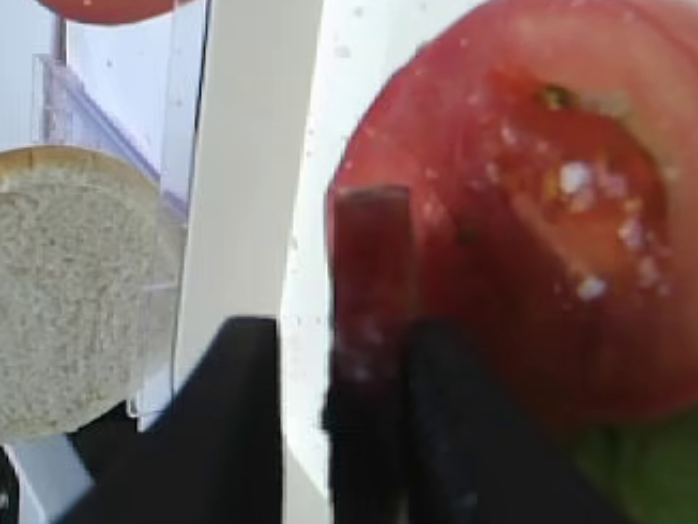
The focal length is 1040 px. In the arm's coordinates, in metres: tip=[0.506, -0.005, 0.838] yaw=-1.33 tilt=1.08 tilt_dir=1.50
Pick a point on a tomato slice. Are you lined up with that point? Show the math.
Tomato slice: at (664, 197)
Going straight down, the gripper lands at: (569, 353)
Offset right in the picture: about 0.014 m
Offset up in the picture: about 0.022 m
Picture right, in the arm's axes = (cos(yaw), sin(yaw)) = (cos(-1.33), sin(-1.33)) = (0.238, -0.971)
Picture up, in the arm's axes = (-sin(yaw), cos(yaw)) = (0.971, 0.238)
Move = offset right * picture right + offset up * picture up = 0.014 * (0.238, -0.971) + 0.022 * (0.971, 0.238) = (0.025, -0.008) m
Target = tip + move = (0.506, -0.005) + (0.025, -0.008) = (0.531, -0.013) m
Distance to move = sqrt(0.025^2 + (-0.008)^2) = 0.026 m
Lined up (within 0.02 m)? 0.026 >= 0.02, so no
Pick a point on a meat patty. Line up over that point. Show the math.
Meat patty: at (371, 270)
Going straight down, the gripper lands at: (569, 353)
Offset right in the picture: about 0.008 m, ignoring height (the point only appears left of the landing spot because of the viewpoint)
Offset up in the picture: about 0.017 m
Picture right, in the arm's axes = (cos(yaw), sin(yaw)) = (cos(-1.33), sin(-1.33)) = (0.238, -0.971)
Picture up, in the arm's axes = (-sin(yaw), cos(yaw)) = (0.971, 0.238)
Move = offset right * picture right + offset up * picture up = 0.008 * (0.238, -0.971) + 0.017 * (0.971, 0.238) = (0.018, -0.004) m
Target = tip + move = (0.506, -0.005) + (0.018, -0.004) = (0.524, -0.009) m
Distance to move = sqrt(0.018^2 + (-0.004)^2) = 0.018 m
Already lined up (within 0.02 m)? 0.018 < 0.02, so yes
